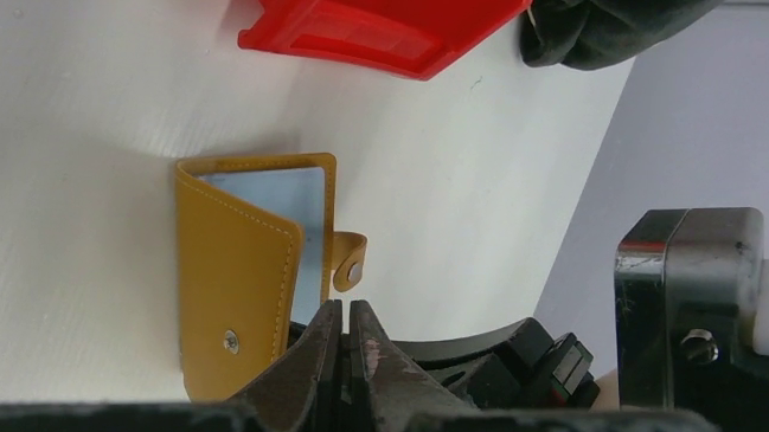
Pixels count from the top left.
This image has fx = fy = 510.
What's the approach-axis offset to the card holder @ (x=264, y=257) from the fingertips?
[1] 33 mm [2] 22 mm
2
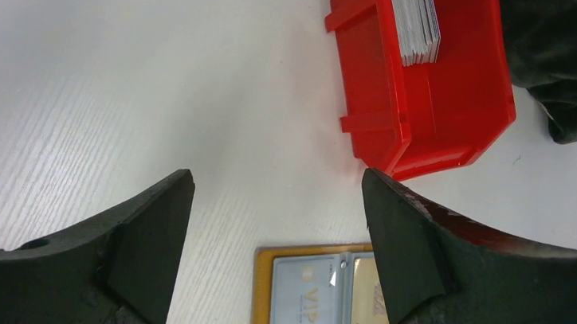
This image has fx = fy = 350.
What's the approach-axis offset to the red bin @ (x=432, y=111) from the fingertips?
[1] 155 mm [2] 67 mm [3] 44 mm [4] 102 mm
1
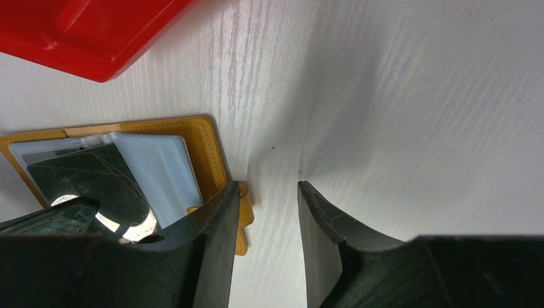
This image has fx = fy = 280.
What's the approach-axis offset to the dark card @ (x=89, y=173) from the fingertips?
21 mm
